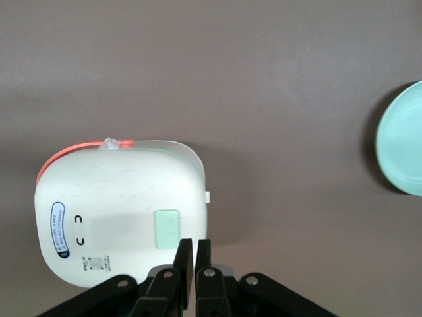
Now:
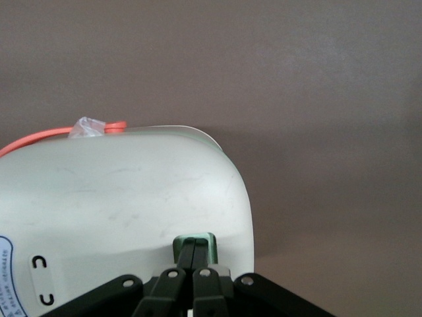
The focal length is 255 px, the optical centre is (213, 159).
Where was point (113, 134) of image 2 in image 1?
[124, 148]
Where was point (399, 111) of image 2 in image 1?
[337, 140]
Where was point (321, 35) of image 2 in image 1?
[279, 81]
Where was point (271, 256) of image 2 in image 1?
[236, 244]
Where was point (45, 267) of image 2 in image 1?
[81, 222]
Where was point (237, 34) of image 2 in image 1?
[217, 77]
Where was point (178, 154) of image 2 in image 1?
[160, 163]
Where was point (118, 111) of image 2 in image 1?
[128, 127]
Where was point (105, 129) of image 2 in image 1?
[120, 144]
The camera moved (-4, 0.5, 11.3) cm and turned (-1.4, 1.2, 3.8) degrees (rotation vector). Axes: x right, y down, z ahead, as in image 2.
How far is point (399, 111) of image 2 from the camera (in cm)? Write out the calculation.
In image 1: (337, 140)
Lens distortion: small
Without the rotation = (337, 140) rotated by (1.4, -1.2, -3.8) degrees = (329, 126)
Disparity in x = 329 - 399 = -70 px
Pixels from centre = 329 - 213 = 116 px
Depth = (focal length * move right - pixels from centre * move ahead) / disparity = (255 * (-4) - 116 * 11.3) / (-70) = (-1020 - 1310.8) / (-70) = -2330.8 / (-70) = 33.3 cm
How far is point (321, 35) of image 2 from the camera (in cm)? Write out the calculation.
In image 1: (279, 81)
Lens distortion: small
Without the rotation = (279, 81) rotated by (1.4, -1.2, -3.8) degrees = (268, 70)
Disparity in x = 268 - 321 = -53 px
Pixels from centre = 268 - 213 = 55 px
Depth = (focal length * move right - pixels from centre * move ahead) / disparity = (255 * (-4) - 55 * 11.3) / (-53) = (-1020 - 621.5) / (-53) = -1641.5 / (-53) = 31.0 cm
